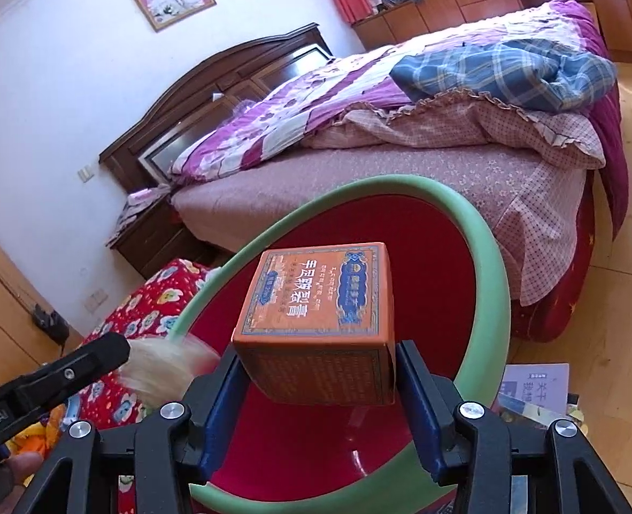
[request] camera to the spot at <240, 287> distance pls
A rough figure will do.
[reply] 29 centimeters.
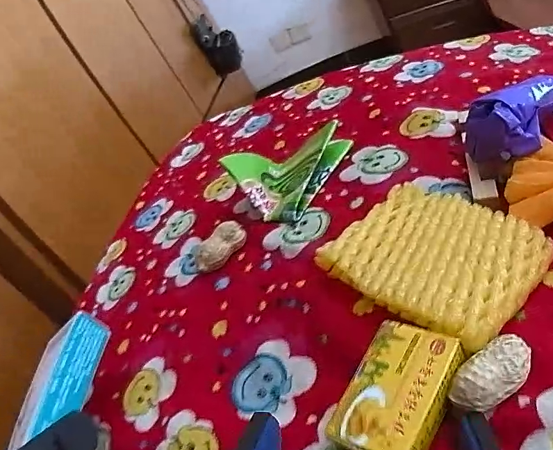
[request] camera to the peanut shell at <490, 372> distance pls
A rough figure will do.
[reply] 10 centimeters.
